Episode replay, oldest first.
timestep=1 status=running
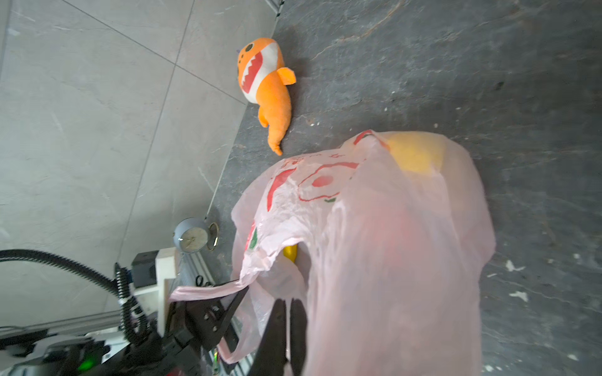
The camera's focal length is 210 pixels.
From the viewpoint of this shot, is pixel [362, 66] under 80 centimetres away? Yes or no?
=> yes
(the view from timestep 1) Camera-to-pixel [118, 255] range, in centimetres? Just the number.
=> 63.1
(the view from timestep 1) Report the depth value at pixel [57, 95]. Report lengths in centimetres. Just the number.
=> 43.6
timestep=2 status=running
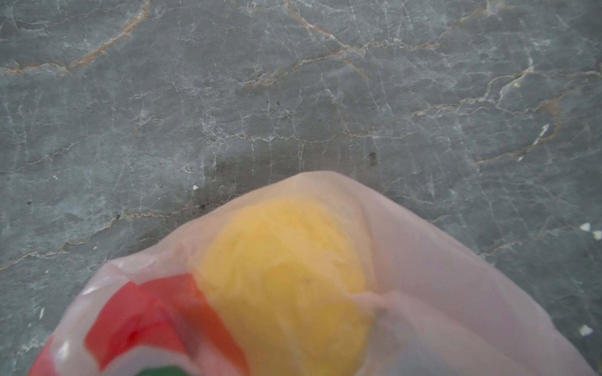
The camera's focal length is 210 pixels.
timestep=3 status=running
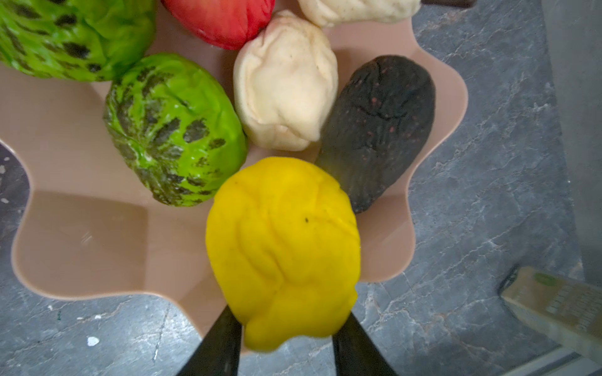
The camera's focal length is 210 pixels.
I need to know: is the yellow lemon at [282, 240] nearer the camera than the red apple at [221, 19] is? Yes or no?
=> yes
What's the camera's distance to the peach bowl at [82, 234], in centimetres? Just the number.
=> 11.0
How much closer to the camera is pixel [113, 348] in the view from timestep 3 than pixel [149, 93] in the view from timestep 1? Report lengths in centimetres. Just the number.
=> 36.5
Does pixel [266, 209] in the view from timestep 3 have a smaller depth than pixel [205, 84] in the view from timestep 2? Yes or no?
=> yes
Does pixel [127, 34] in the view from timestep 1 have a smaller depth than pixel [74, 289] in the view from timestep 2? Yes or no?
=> no
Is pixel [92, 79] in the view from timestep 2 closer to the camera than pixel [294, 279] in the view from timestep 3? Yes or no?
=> no
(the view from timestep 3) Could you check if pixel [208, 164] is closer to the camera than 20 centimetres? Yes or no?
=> yes
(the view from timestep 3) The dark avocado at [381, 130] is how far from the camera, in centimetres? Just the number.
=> 10.3
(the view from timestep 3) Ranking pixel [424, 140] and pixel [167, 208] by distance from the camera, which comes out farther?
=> pixel [167, 208]
